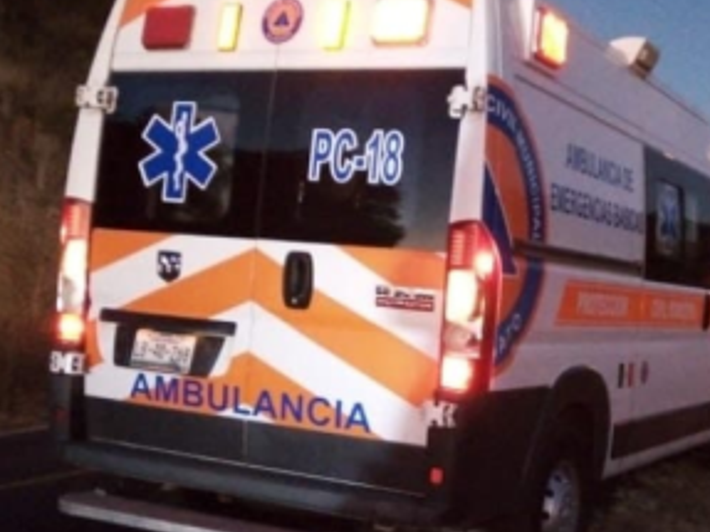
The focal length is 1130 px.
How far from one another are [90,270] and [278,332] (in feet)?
3.51

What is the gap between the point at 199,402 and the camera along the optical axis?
5178mm

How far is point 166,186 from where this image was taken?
5351 mm

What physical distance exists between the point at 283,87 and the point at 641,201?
233 cm

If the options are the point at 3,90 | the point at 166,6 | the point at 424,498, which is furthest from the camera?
the point at 3,90

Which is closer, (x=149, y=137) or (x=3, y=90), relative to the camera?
(x=149, y=137)

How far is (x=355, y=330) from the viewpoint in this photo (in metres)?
4.81

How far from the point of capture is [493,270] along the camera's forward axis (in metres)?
4.61

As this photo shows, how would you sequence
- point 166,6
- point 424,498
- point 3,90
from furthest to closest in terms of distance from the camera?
1. point 3,90
2. point 166,6
3. point 424,498

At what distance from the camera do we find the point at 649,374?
6.53 metres

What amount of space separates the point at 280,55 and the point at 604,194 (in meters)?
1.83

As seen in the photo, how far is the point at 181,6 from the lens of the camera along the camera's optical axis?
215 inches

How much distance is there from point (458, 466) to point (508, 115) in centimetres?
150

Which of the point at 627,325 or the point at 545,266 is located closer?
the point at 545,266

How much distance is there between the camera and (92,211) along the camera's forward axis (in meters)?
5.52

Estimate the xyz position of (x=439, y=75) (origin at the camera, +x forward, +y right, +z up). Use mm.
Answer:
(4744, 353, 795)

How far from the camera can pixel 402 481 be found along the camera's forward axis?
15.5 feet

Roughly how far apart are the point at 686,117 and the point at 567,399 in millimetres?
2831

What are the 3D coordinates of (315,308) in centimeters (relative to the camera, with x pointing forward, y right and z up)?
(490, -17, -18)

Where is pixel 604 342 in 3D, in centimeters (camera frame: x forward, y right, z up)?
(584, 131, -40)

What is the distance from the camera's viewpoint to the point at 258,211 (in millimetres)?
5077

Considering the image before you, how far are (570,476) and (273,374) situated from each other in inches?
67.1
